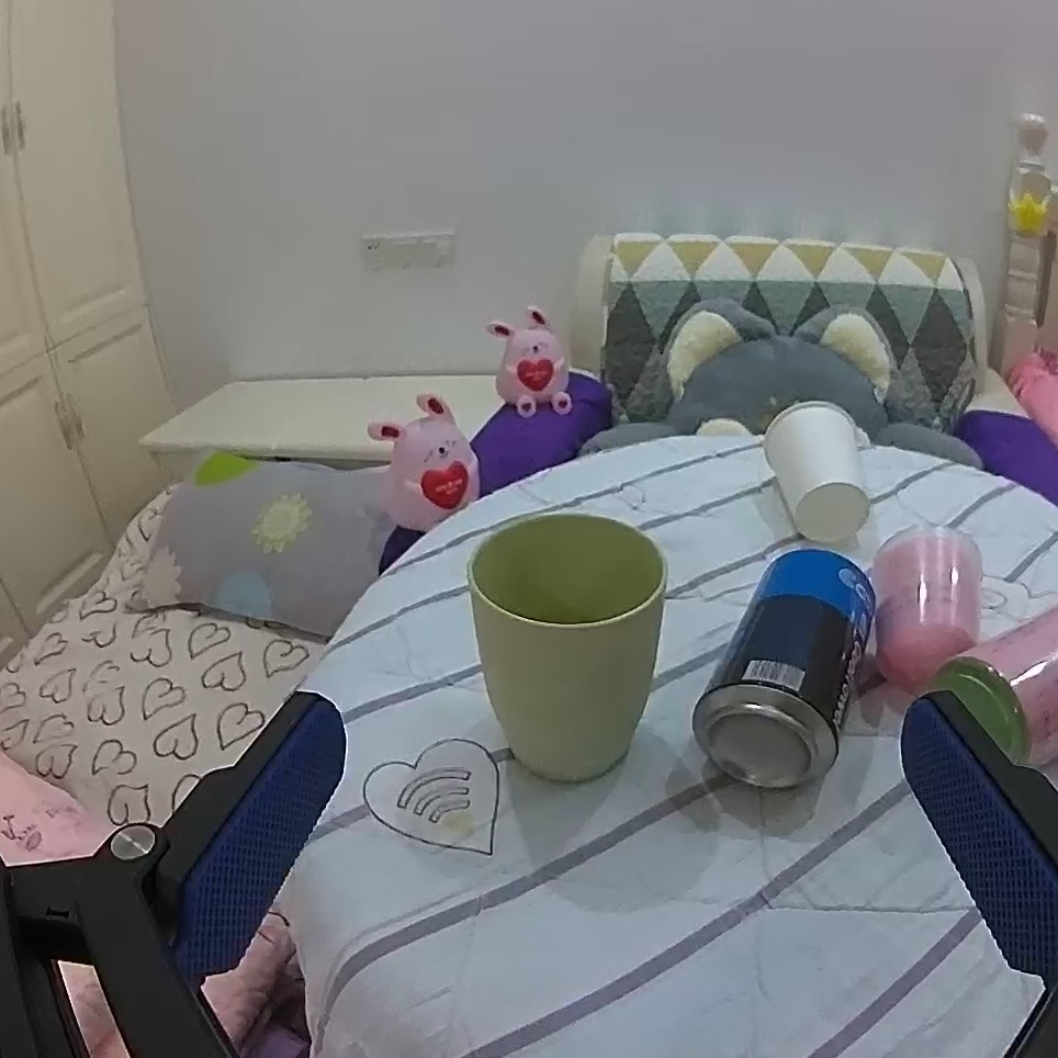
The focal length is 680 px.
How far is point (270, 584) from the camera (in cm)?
101.2
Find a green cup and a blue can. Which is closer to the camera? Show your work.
Green cup: at (566, 641), depth ≈ 23.5 cm
Blue can: at (786, 672), depth ≈ 26.2 cm
Compare the depths: 23.5 < 26.2
Closer: green cup
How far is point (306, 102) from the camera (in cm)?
123.2
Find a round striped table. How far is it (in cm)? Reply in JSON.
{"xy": [689, 933], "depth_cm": 21.6}
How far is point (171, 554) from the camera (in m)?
1.068
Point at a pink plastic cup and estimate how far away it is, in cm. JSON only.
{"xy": [930, 605], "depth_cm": 30.3}
